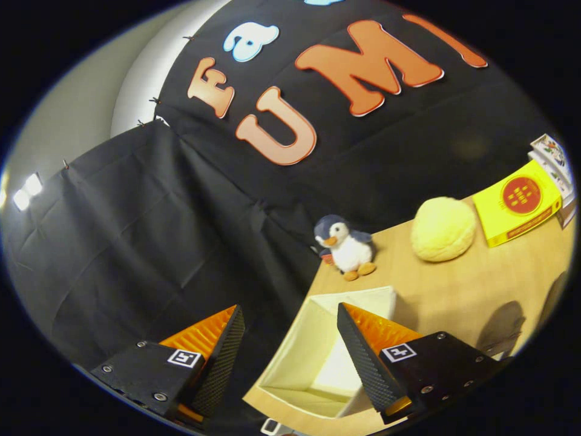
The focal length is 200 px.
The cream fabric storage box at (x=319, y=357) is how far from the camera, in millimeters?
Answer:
320 mm.
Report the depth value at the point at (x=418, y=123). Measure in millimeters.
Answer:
417 mm.
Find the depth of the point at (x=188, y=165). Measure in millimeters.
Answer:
954 mm.
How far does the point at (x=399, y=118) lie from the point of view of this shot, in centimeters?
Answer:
44.2 cm.
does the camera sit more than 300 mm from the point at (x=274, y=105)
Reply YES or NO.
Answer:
YES.
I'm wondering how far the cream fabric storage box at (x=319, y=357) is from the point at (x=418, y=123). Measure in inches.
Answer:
28.6 in.
